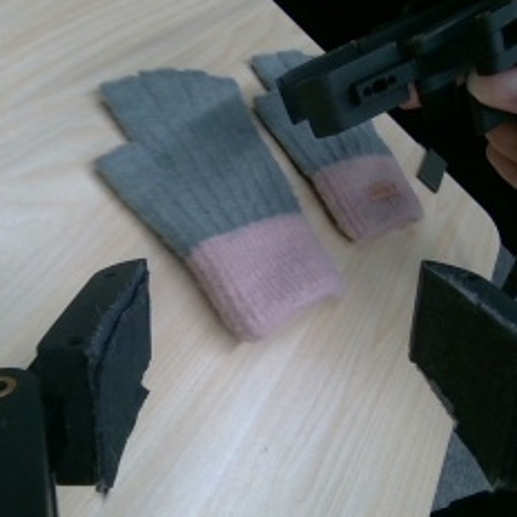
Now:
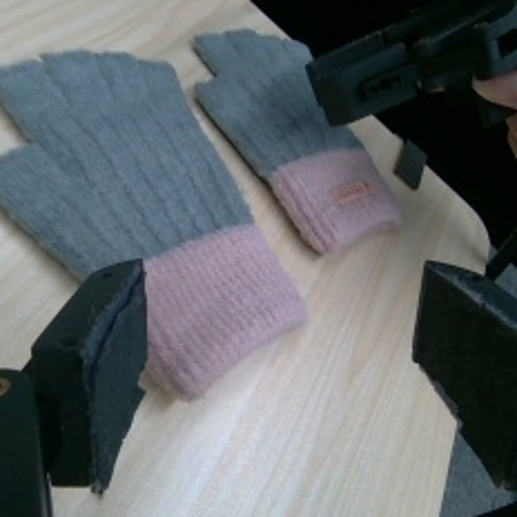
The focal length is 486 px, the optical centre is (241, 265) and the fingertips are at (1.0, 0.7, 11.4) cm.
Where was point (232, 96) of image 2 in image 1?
[283, 108]
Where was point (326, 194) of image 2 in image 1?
[360, 192]
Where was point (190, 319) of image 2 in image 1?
[255, 281]
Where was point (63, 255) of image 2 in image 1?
[160, 227]
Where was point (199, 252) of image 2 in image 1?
[260, 232]
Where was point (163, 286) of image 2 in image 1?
[235, 255]
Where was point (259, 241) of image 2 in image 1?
[305, 226]
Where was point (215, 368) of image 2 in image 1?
[274, 318]
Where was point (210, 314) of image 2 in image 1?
[269, 278]
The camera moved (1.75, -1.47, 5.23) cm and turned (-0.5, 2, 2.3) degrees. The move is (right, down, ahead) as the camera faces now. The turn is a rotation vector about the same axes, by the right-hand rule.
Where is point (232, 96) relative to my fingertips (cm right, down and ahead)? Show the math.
Same point in image 1: (283, 108)
Lens distortion: small
With the camera's turn undone = (283, 108) rotated by (0.5, -2, -2.3) degrees = (260, 102)
Disparity in x = 260 - 232 = 28 px
Pixels from centre = 260 - 241 = 19 px
Depth = (focal length * move right - pixels from centre * move ahead) / disparity = (486 * 1.75 - 19 * 5.23) / 28 = (850.5 - 99.37) / 28 = 751.13 / 28 = 26.8 cm
Right of the camera = (x - centre x) * depth / focal length = (232 - 241) * 26.8 / 486 = -0.5 cm
Down from the camera = (y - centre y) * depth / focal length = (96 - 265) * 26.8 / 486 = -9.3 cm
From the fingertips = (right, down, depth) - fingertips = (-0.5, -9.3, 26.8) - (1.0, 0.7, 11.4) = (-1.5, -10.0, 15.4) cm
Would closing now pinch that exact spot? no
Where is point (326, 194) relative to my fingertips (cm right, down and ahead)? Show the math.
Same point in image 1: (360, 192)
Lens distortion: small
With the camera's turn undone = (360, 192) rotated by (0.5, -2, -2.3) degrees = (339, 184)
Disparity in x = 339 - 326 = 13 px
Pixels from centre = 339 - 241 = 98 px
Depth = (focal length * move right - pixels from centre * move ahead) / disparity = (486 * 1.75 - 98 * 5.23) / 13 = (850.5 - 512.54) / 13 = 337.96 / 13 = 26.0 cm
Right of the camera = (x - centre x) * depth / focal length = (326 - 241) * 26.0 / 486 = 4.5 cm
Down from the camera = (y - centre y) * depth / focal length = (194 - 265) * 26.0 / 486 = -3.8 cm
From the fingertips = (right, down, depth) - fingertips = (4.5, -3.8, 26.0) - (1.0, 0.7, 11.4) = (3.5, -4.5, 14.6) cm
Would closing now pinch that exact spot? no
